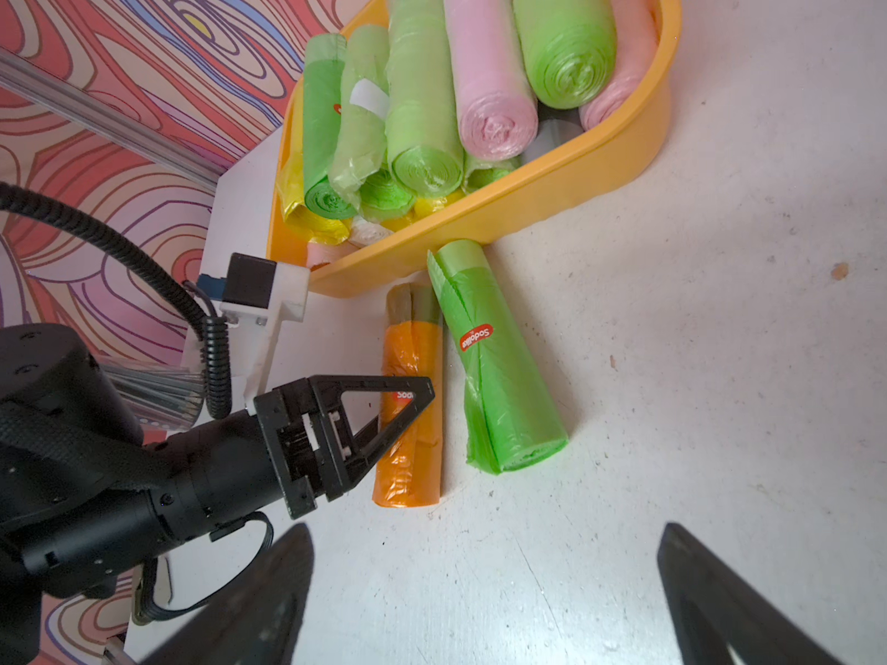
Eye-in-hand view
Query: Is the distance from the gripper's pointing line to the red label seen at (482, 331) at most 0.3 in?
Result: No
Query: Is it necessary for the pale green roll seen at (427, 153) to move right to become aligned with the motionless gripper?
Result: Yes
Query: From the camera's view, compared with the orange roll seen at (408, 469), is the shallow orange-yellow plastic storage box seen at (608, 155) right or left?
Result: right
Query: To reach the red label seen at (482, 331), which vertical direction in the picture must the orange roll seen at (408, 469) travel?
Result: up
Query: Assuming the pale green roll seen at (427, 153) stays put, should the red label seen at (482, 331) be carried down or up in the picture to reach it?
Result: up
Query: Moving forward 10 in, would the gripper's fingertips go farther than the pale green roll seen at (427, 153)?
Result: Yes
